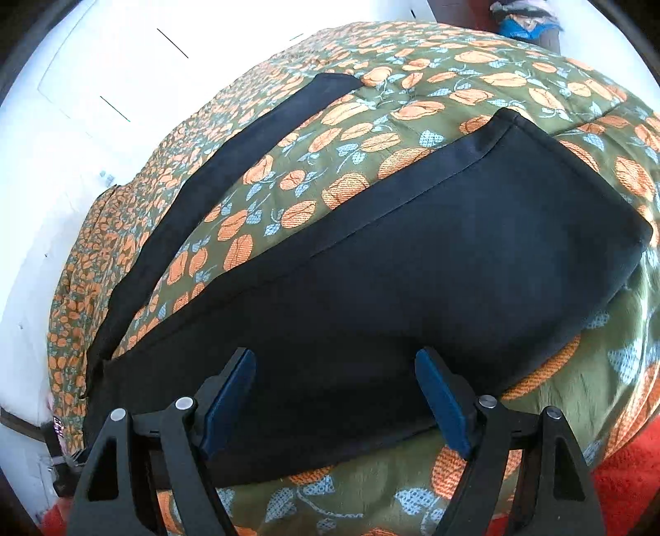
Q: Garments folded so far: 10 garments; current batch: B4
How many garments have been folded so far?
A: 10 garments
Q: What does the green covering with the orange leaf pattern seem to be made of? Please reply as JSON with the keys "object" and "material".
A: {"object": "green covering with orange leaf pattern", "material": "fabric"}
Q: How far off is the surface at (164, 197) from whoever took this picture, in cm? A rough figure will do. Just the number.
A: 52
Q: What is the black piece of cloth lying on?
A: It is lying on a leaf-patterned cover.
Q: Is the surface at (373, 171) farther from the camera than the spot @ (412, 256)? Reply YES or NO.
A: YES
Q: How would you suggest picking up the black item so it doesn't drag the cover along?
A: Pinch one edge and lift gently
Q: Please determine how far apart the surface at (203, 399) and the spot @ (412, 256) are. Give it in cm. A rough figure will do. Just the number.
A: 12
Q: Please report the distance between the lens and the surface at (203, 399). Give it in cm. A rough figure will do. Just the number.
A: 7
